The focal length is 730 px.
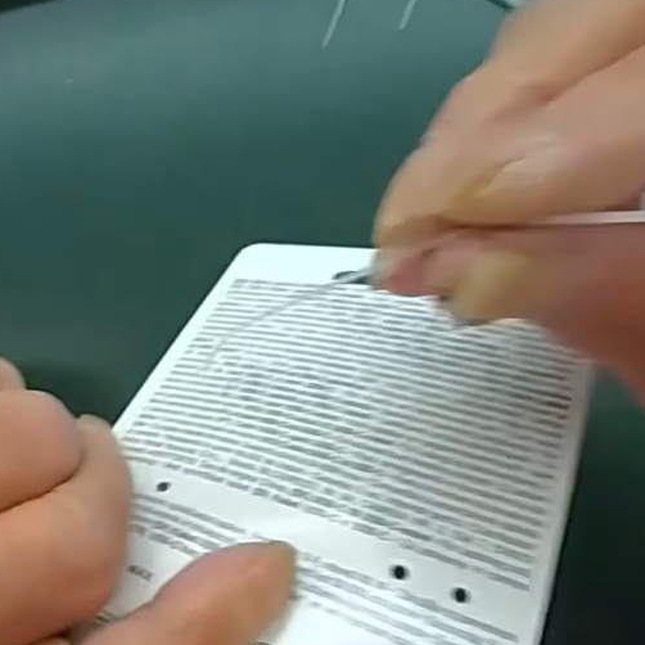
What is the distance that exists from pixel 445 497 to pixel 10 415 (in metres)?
0.087

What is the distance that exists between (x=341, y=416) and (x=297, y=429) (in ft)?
0.034

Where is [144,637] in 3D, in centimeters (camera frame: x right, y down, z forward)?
(-3.0, 5.4, 11.9)

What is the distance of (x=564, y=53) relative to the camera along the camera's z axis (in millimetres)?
118

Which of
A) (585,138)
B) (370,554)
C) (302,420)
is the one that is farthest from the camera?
(302,420)

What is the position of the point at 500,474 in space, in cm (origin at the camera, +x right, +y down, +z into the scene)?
(3.3, 3.1, 15.8)

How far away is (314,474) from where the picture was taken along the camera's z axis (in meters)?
0.158

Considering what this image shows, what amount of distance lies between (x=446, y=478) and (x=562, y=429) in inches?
1.04

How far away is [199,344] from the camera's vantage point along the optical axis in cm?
19.7

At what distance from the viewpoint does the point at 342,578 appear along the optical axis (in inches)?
5.60

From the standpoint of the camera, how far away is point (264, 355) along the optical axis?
0.621 ft

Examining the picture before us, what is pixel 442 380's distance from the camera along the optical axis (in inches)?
6.95

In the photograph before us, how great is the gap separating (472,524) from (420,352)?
0.153 feet

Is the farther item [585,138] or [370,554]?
[370,554]

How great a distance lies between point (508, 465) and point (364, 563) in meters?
0.037

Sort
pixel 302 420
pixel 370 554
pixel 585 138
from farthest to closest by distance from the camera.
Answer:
pixel 302 420 → pixel 370 554 → pixel 585 138

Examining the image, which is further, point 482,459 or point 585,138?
point 482,459

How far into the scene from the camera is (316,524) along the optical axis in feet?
0.492

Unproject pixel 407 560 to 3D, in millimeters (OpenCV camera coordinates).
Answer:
(15, 45, 145)

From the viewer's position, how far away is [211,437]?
0.552 ft

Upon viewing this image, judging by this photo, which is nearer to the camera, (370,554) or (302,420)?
(370,554)

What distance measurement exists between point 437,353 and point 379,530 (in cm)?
5.0

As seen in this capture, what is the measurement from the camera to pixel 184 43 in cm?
30.2
